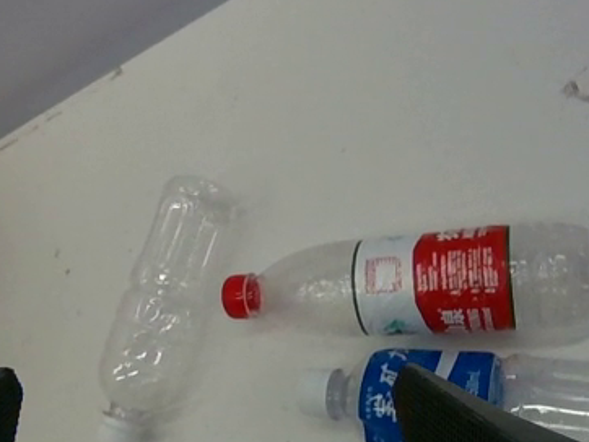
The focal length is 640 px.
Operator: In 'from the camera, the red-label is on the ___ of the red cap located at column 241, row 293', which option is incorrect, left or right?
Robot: left
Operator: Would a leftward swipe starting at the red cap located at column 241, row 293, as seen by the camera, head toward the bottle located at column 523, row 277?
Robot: no
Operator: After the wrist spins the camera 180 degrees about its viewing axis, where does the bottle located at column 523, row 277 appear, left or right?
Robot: left
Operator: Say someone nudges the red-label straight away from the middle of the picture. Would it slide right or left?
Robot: right
